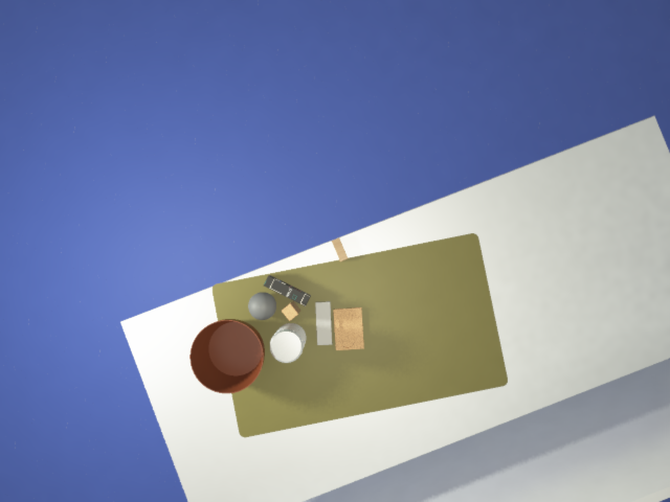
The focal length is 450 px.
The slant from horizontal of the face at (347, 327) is 1 degree.
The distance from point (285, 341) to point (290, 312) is 2.7in.
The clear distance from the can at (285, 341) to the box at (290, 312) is 0.6in.
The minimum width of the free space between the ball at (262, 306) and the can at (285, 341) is 1.4in.
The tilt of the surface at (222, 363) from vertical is 89 degrees.
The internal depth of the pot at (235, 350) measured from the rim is 3.7in.
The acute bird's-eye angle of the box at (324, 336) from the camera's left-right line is 87 degrees.
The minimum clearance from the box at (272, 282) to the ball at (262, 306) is 0.5in.
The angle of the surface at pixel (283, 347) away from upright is 90 degrees.
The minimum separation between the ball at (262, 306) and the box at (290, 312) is 0.7in.
